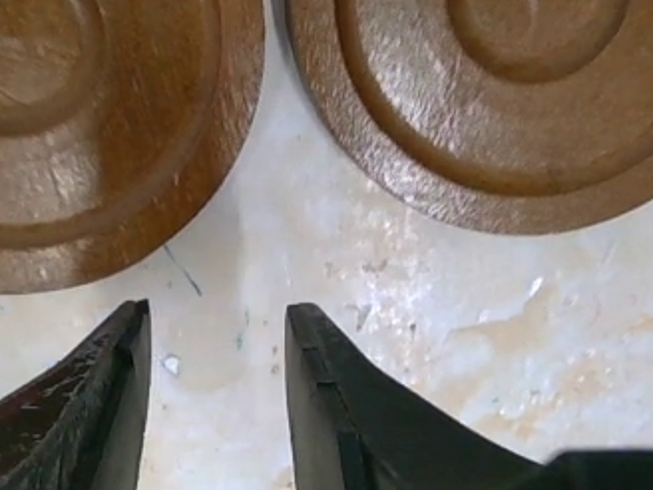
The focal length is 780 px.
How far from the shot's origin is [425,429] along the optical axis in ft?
0.285

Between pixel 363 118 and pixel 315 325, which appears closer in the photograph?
pixel 315 325

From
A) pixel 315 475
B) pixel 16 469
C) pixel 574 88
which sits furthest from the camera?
pixel 574 88

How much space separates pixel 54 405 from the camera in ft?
0.290

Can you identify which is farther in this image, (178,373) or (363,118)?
(178,373)

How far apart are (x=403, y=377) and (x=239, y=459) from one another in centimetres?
4.7

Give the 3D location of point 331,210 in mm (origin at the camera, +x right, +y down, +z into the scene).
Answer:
(1, -8, 186)

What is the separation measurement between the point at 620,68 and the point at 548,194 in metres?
0.031

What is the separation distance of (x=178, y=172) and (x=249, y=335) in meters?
0.047

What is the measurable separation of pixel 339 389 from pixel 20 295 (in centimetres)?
10.9

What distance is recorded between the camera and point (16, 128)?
0.161m

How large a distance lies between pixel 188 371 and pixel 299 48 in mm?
83

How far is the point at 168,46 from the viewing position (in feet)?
0.525

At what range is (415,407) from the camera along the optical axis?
0.310 ft

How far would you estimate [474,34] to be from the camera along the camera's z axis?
0.172 meters

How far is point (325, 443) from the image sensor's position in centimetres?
9.3

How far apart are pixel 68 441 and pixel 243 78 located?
0.332 feet

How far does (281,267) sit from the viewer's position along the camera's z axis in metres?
0.188

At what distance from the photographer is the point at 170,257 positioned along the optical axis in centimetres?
18.3

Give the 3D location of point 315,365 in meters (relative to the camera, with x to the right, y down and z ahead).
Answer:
(-0.002, 0.016, 0.107)

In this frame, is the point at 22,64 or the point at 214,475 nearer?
the point at 22,64

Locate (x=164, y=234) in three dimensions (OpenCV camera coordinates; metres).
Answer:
(-0.036, -0.002, 0.171)

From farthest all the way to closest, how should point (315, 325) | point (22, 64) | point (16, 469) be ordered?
point (22, 64) → point (315, 325) → point (16, 469)
